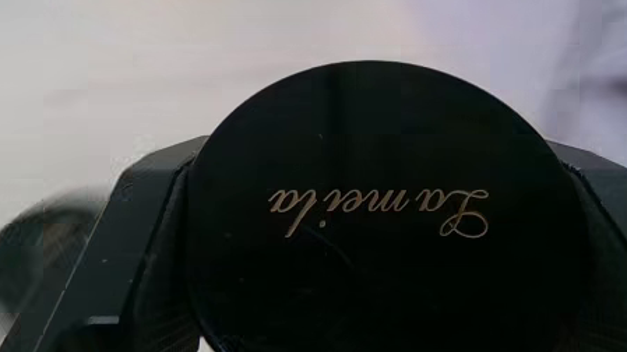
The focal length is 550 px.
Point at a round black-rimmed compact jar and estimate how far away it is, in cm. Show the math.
Pixel: (387, 238)
Endpoints: (186, 254), (587, 254)
Apparent size = 587 - 186 = 401 px
Physical size ≈ 5.0 cm
Depth = focal length · physical size / apparent size = 550 · 5.0 / 401 = 6.9 cm
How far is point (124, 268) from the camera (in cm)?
6.0
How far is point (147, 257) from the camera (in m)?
0.061
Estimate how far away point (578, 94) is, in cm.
19.2
